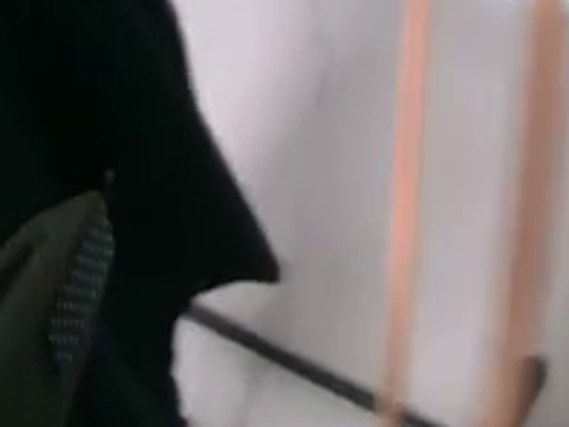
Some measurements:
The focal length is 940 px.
Input: So how far is the point at (281, 339) from the point at (284, 347) (centimeters)?
Output: 1.1
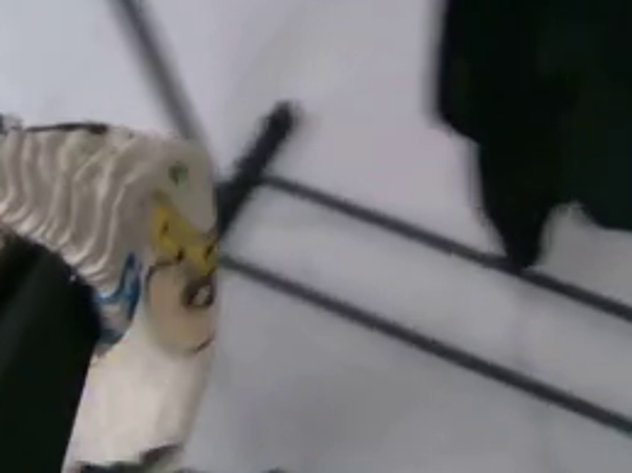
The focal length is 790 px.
Input: So how far is the point at (235, 408) from the point at (408, 98) (centimeters)?
Output: 53.5
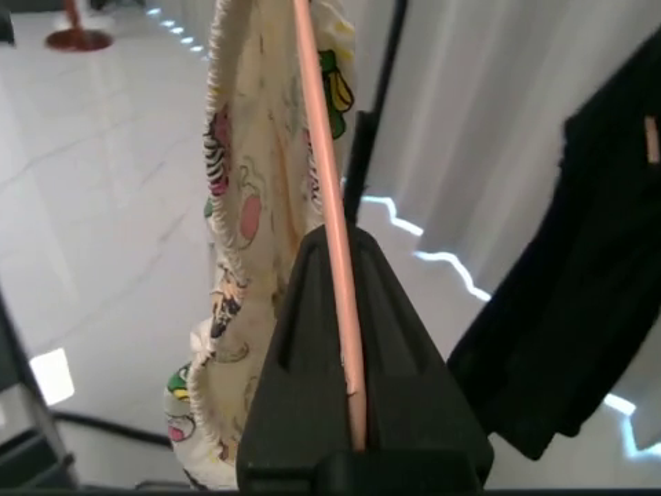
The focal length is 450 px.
Input: So how far is the point at (590, 155) from the point at (617, 430) (centimeters)?
Output: 101.5
